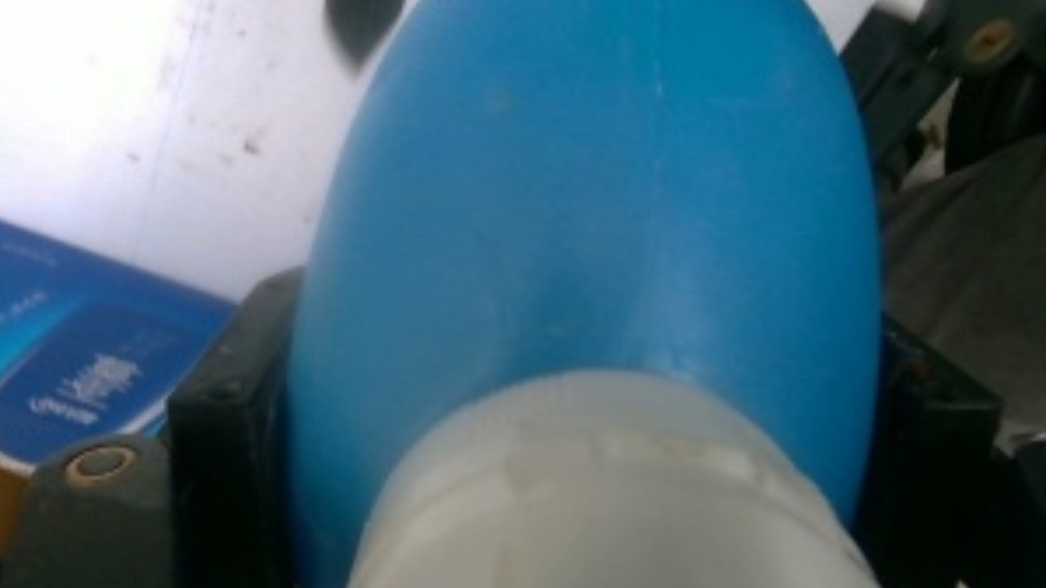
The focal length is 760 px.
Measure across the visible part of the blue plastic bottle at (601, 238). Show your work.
Physical size ~ 6.1 cm
Edge pixels: (302, 307), (865, 178)
Apparent size = sqrt((865 - 302)**2 + (307 - 178)**2) = 578 px
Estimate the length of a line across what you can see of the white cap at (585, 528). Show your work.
Physical size ~ 3.5 cm
Edge pixels: (369, 528), (841, 528)
Apparent size = 841 - 369 = 472 px
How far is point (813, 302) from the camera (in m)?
0.073
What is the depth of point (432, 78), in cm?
7.9
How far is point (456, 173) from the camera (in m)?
0.074
